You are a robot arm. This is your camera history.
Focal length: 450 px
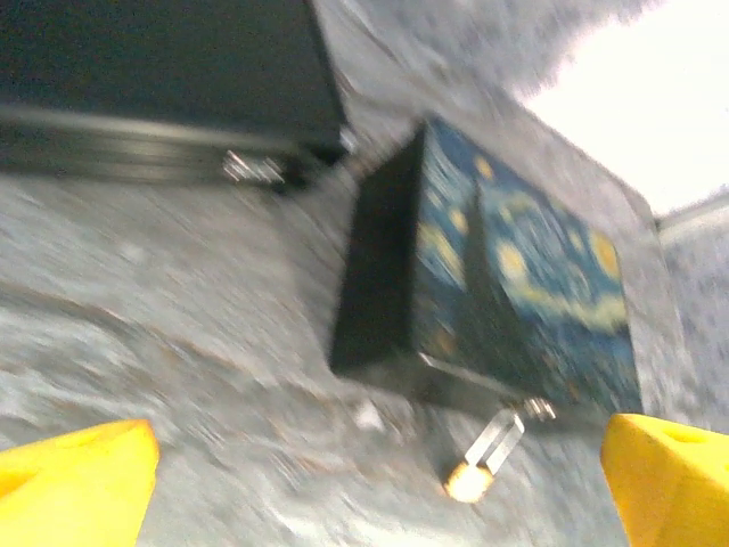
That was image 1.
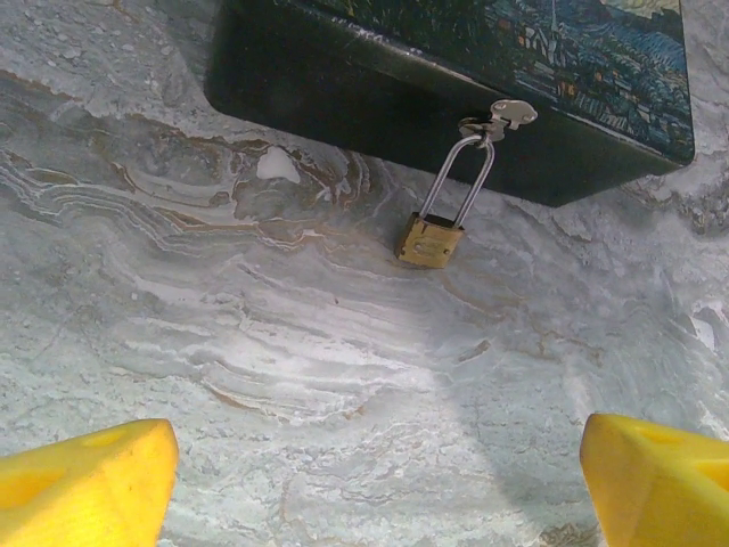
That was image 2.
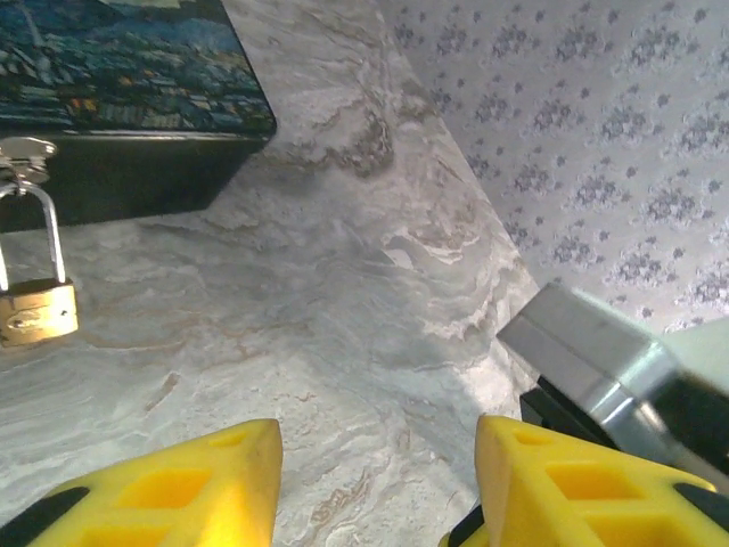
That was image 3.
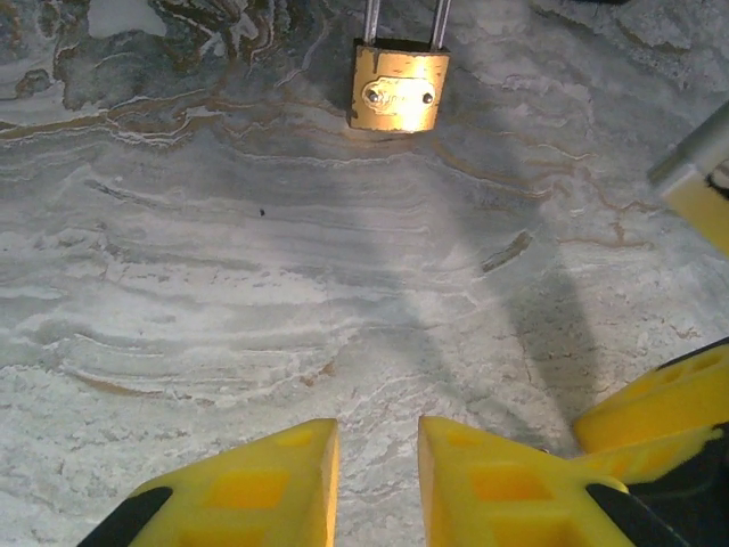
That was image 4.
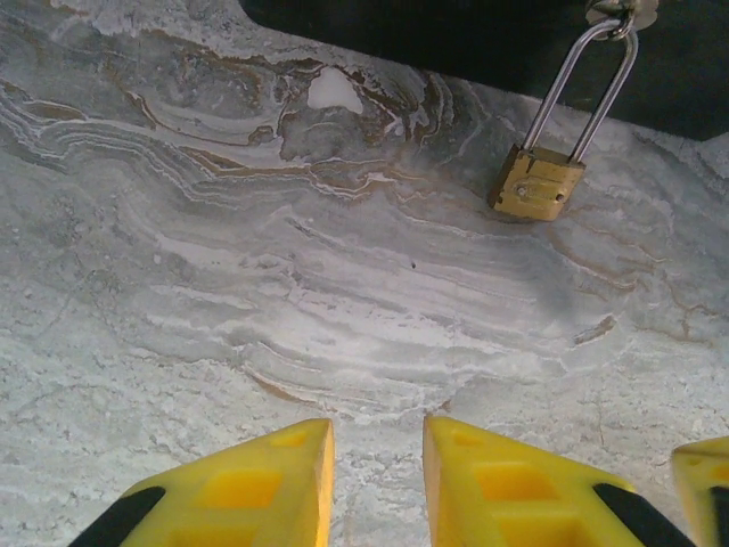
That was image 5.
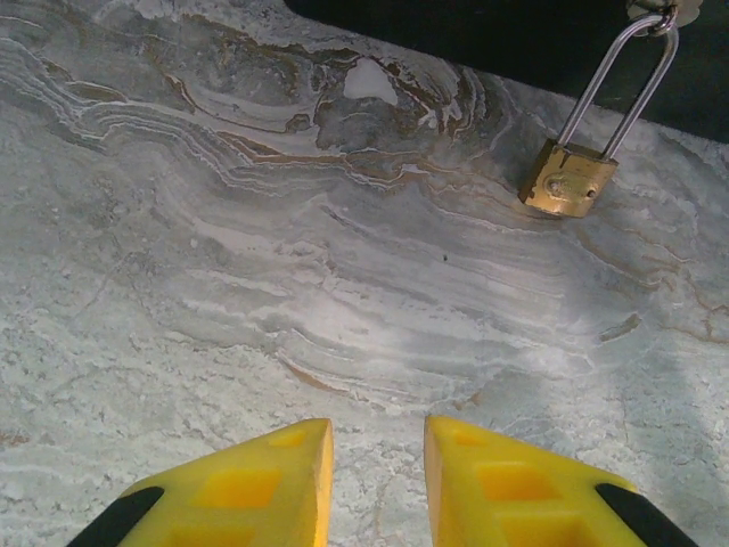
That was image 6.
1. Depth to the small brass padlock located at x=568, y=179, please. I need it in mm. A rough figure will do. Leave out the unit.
171
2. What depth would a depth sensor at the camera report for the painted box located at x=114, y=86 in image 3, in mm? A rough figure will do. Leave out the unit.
190
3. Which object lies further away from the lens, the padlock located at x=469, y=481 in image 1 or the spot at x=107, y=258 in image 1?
padlock located at x=469, y=481 in image 1
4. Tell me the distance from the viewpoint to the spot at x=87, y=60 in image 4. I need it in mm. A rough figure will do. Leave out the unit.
132
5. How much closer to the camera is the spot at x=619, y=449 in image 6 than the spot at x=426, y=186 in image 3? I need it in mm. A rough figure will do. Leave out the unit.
308
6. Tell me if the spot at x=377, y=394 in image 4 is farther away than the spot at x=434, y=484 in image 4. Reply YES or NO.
YES.
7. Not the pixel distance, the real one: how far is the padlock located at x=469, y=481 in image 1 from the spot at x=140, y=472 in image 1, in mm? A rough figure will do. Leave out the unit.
272
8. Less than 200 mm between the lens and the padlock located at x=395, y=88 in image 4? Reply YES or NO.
YES.
